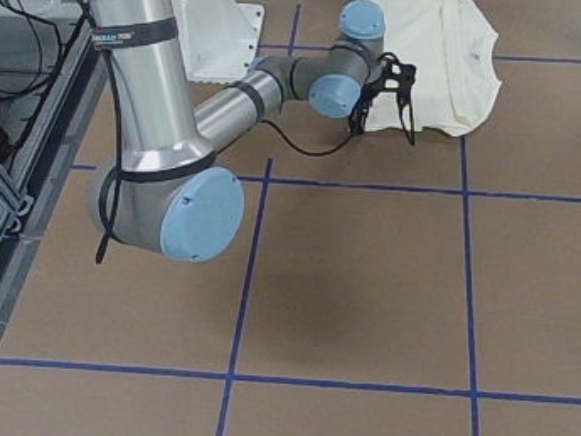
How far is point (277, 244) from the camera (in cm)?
116.4
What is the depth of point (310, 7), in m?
1.56
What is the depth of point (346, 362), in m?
1.03
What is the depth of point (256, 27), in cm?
149.2
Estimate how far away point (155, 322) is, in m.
1.07
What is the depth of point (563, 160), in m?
1.28
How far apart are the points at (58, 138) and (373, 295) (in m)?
1.80
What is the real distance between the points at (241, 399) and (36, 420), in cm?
32.2
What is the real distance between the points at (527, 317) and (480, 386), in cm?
15.6
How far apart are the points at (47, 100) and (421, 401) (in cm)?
195.9
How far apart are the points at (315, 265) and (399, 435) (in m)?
0.33
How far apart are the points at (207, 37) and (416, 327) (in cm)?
81.0
